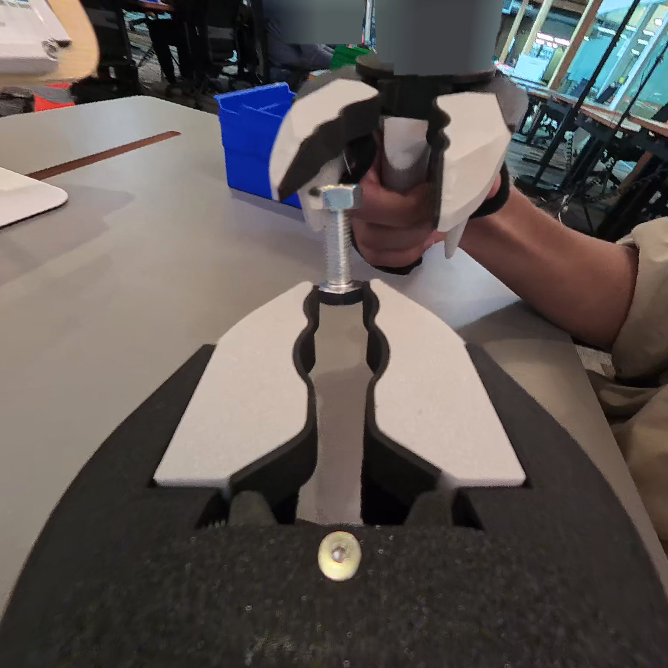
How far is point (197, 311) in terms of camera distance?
278mm

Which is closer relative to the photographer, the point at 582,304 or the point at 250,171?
the point at 582,304

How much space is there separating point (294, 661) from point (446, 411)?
4.8 centimetres

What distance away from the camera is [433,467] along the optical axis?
0.216ft

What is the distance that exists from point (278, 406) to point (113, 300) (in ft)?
0.82

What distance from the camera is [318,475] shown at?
0.20 metres

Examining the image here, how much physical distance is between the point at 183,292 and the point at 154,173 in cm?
24.6

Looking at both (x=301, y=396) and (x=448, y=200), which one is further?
(x=448, y=200)

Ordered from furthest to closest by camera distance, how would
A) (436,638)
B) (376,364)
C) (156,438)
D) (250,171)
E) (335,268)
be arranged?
(250,171) > (335,268) > (376,364) > (156,438) > (436,638)

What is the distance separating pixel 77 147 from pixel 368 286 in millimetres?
525

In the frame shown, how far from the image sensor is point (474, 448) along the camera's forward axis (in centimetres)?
6.9

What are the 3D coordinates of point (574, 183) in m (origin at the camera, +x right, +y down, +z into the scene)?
(2.229, -1.398, 3.093)

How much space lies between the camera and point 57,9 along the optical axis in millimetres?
286

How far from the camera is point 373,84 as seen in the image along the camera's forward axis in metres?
0.17

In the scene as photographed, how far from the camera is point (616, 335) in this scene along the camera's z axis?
34.2cm

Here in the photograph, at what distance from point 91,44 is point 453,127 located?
0.37 metres

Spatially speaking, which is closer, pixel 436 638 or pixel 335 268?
pixel 436 638

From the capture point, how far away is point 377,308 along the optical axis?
10.9 cm

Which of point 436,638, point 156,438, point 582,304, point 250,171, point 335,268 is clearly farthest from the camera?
point 250,171

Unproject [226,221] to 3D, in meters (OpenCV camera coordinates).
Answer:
(-0.118, -0.126, 0.387)

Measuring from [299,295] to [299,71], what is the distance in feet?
7.29

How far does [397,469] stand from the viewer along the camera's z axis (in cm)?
7.0

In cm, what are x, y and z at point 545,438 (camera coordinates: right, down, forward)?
(4.2, 2.0, 7.0)
